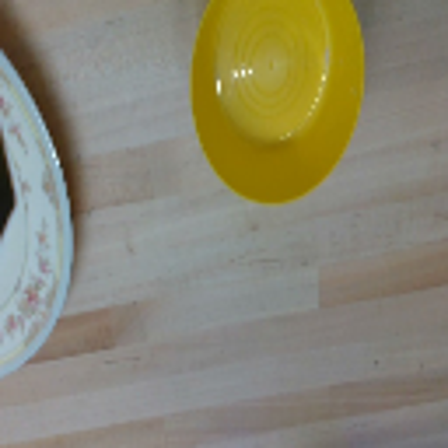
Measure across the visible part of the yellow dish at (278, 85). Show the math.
Actual size ≈ 11.6 cm
Edge pixels: (194, 101), (358, 101)
Size in the image = 358 − 194 = 164 px
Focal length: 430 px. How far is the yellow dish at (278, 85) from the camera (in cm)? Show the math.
Depth = focal length × actual size ÷ size in the image = 430 × 11.6 ÷ 164 = 30.4 cm
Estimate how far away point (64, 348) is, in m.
0.41
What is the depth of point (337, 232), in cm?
37.0
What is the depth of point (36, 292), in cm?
38.3
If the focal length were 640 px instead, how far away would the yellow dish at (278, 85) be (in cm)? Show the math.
Depth = focal length × actual size ÷ size in the image = 640 × 11.6 ÷ 164 = 45.3 cm
